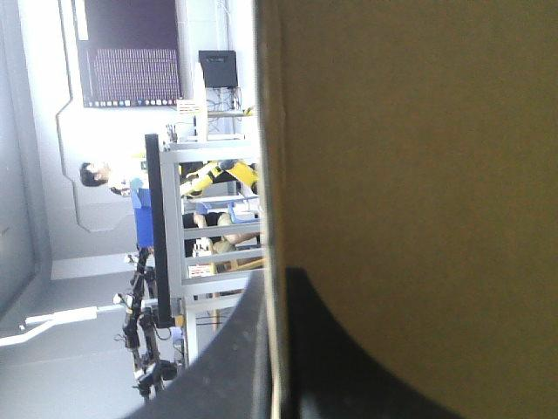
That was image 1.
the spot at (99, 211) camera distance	5.3 m
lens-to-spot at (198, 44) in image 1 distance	5.1 m
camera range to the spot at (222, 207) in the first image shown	4.1 m
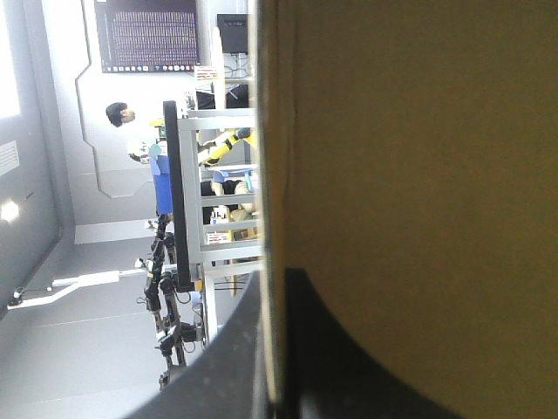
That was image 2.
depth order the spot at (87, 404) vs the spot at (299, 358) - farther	The spot at (87, 404)
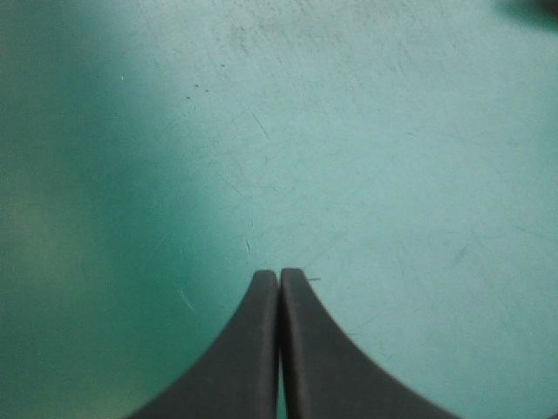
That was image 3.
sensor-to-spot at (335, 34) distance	0.4 m
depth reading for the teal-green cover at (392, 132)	0.3 m
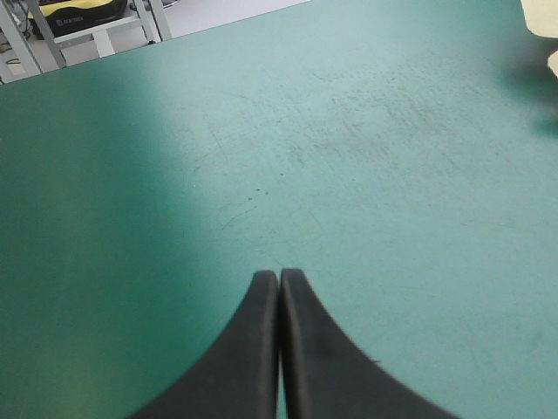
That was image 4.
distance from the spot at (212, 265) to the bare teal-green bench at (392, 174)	0.2 m
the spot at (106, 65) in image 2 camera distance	5.0 m
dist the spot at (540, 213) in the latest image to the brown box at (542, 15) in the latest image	0.2 m
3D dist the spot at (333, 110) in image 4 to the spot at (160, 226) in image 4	0.2 m
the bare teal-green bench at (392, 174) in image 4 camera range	0.4 m
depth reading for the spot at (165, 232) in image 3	0.3 m
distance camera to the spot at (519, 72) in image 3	0.4 m
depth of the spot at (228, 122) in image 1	4.8 m
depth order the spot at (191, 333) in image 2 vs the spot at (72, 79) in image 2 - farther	The spot at (72, 79) in image 2
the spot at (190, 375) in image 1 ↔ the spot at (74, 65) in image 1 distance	5.5 m
